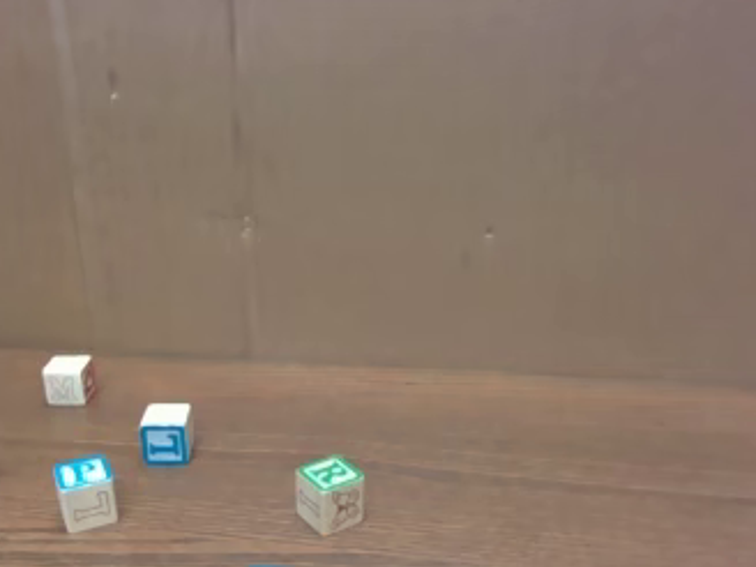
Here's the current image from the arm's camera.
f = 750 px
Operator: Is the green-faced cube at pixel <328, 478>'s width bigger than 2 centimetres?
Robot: yep
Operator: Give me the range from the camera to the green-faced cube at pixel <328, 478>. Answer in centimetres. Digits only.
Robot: 41.7
